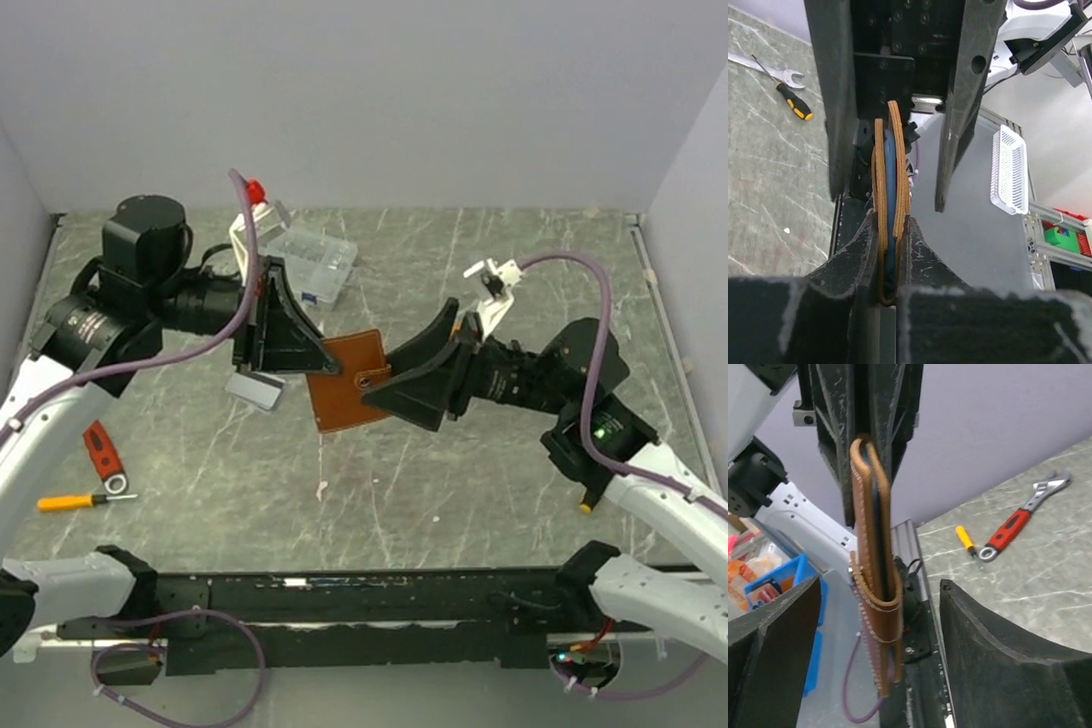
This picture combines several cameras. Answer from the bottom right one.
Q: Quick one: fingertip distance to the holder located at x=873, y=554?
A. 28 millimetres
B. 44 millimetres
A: B. 44 millimetres
